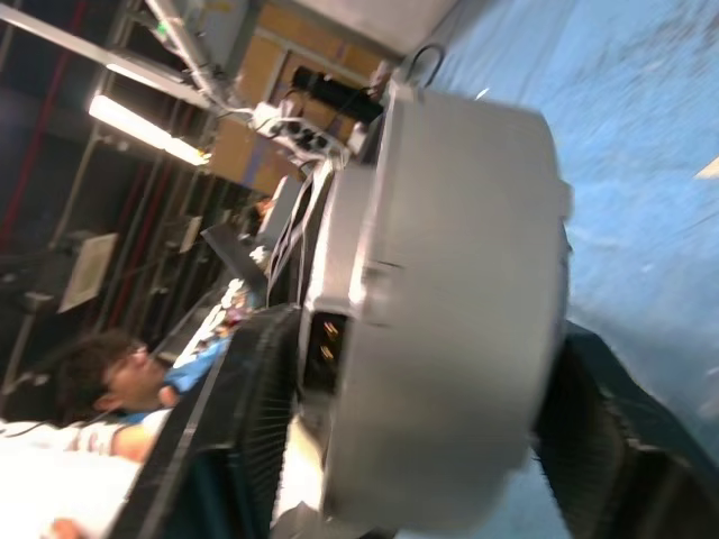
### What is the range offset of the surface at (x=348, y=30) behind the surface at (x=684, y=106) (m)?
0.861 meters.

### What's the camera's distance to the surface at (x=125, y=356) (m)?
1.024 meters.

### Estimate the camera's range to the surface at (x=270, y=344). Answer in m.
0.078 meters.

